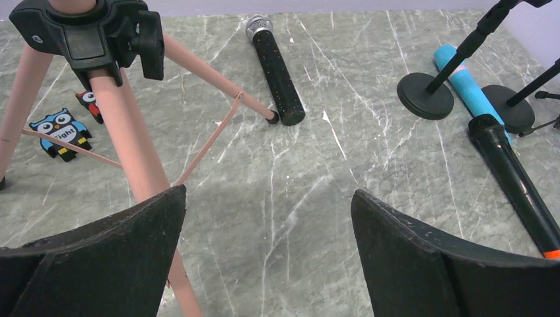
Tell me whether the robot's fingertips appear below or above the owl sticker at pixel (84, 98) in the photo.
In the photo, the robot's fingertips are below the owl sticker at pixel (84, 98).
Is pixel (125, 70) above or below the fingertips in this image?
Pixel (125, 70) appears above the fingertips in the image.
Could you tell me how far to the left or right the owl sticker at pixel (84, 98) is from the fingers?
Around 27.6 centimetres left.
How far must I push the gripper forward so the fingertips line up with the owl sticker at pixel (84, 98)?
That'd be 24.2 centimetres.
